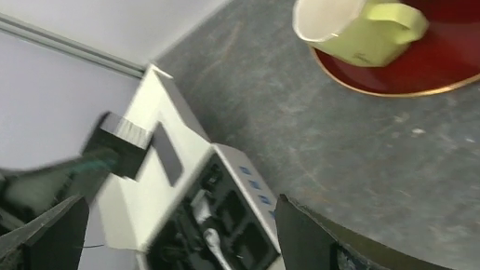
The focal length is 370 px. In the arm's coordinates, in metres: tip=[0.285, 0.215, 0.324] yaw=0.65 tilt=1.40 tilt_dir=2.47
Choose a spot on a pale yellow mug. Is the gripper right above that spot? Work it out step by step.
Pale yellow mug: pixel (348, 15)
Where the gripper would land: (474, 256)
Gap right in the image ~ -0.002 m
Gap up in the image ~ 0.207 m
Image right, in the arm's axes = (cos(yaw), sin(yaw)) = (cos(0.65), sin(0.65)) = (0.796, 0.605)
Image up, in the arm's axes = (-sin(yaw), cos(yaw)) = (-0.605, 0.796)
Move = gap right * image right + gap up * image up = -0.002 * (0.796, 0.605) + 0.207 * (-0.605, 0.796) = (-0.127, 0.164) m
Goal = tip + move = (0.285, 0.215) + (-0.127, 0.164) = (0.158, 0.379) m
Distance to move = sqrt((-0.127)**2 + 0.164**2) = 0.207 m
Lined up (within 0.02 m)? 0.207 >= 0.02, so no
